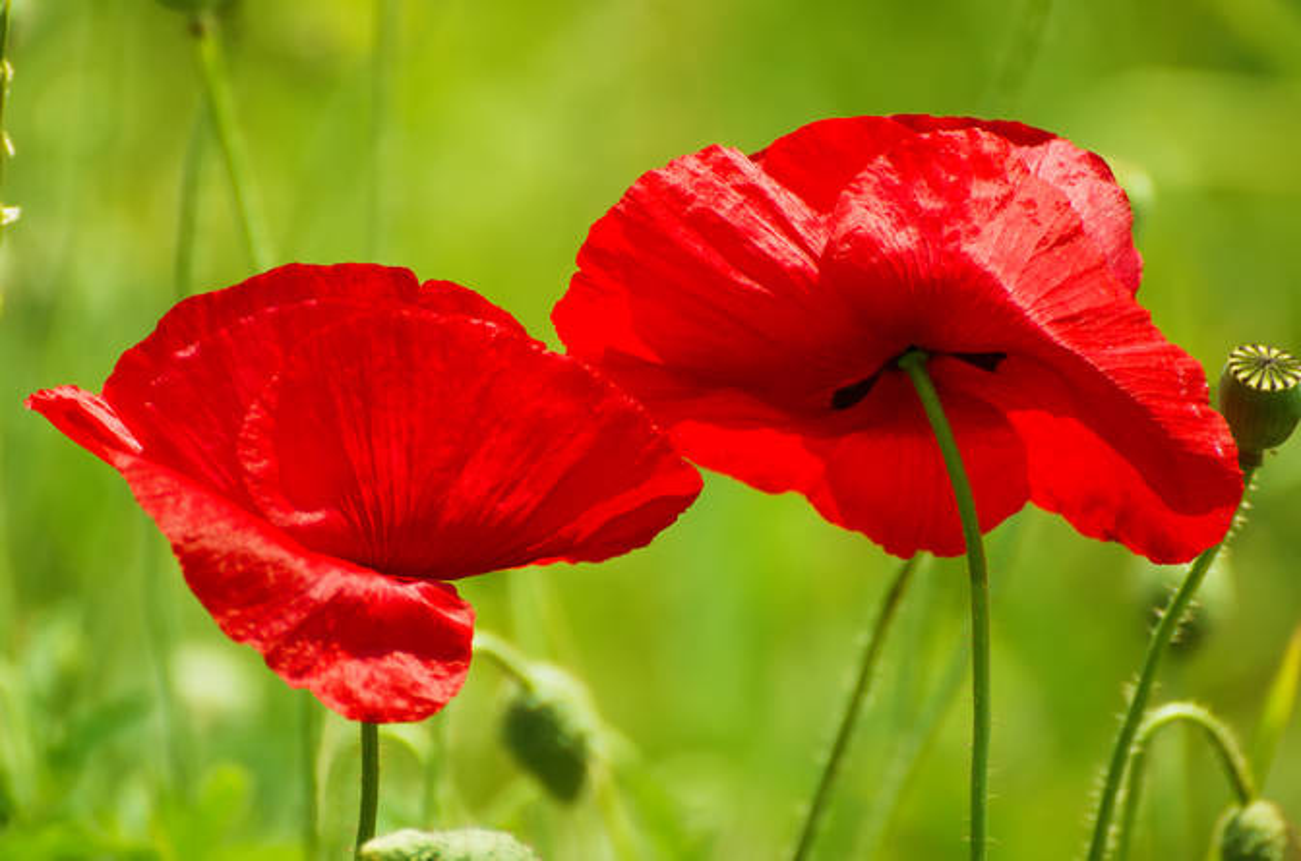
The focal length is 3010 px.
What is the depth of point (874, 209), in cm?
32.7
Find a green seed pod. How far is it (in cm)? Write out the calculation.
Position in the image: (552, 732)
Opposite edges: (539, 664), (566, 801)
Size in the image = sqrt((566 - 539)^2 + (801 - 664)^2) = 140 px
True size ≈ 1.9 cm
Depth = focal length * true size / size in the image = 3010 * 1.9 / 140 = 40.9 cm
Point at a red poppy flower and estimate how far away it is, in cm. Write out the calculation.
Position in the image: (883, 279)
Opposite edges: (587, 238), (1226, 430)
Size in the image = sqrt((1226 - 587)^2 + (430 - 238)^2) = 667 px
True size ≈ 7.4 cm
Depth = focal length * true size / size in the image = 3010 * 7.4 / 667 = 33.4 cm
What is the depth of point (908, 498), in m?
0.352
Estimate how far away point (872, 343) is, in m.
0.337
